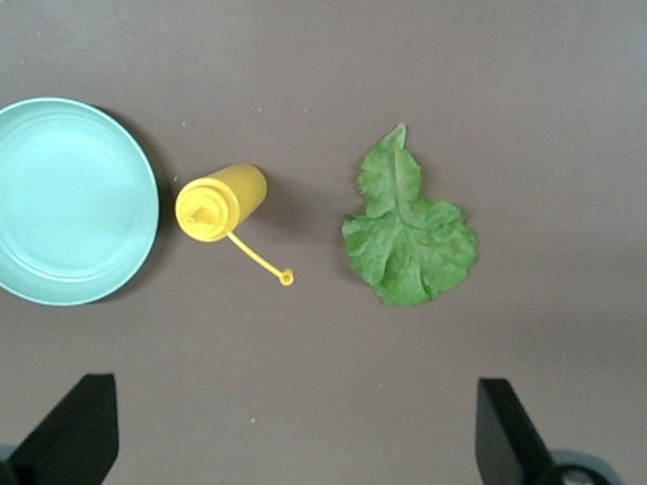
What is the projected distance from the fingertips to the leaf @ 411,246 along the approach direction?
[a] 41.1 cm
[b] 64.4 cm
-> a
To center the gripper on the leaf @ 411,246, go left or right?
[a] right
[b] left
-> a
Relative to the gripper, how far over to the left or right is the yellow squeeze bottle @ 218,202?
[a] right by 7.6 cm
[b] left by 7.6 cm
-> b
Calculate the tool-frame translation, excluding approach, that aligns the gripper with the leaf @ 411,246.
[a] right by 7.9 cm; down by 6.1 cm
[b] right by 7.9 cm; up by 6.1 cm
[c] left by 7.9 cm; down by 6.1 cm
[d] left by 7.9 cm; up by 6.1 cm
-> a
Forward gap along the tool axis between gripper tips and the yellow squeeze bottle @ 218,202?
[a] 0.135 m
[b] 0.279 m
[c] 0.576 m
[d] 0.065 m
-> b
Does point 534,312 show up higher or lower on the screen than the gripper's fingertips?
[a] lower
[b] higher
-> b
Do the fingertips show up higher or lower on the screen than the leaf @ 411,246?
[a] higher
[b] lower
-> b
